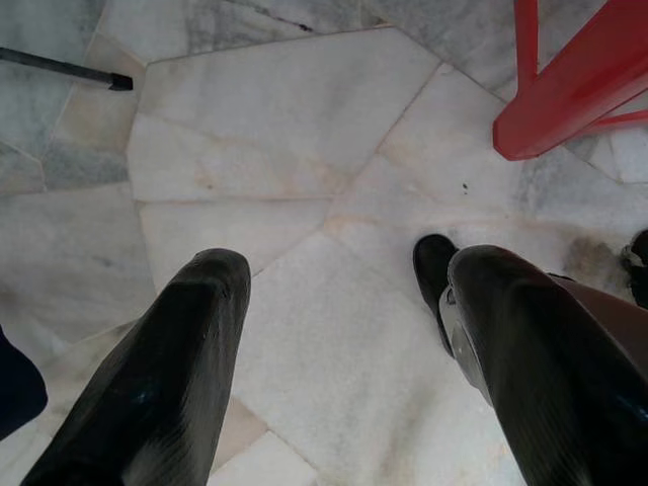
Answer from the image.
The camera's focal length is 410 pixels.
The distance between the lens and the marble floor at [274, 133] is 25.9 inches.
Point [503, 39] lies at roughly 23.8 inches from the camera.
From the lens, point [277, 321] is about 26.3 inches away.
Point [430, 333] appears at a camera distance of 24.9 inches.
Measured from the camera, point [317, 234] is 25.8 inches away.
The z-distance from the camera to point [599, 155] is 23.5 inches.
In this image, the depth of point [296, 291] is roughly 26.1 inches.
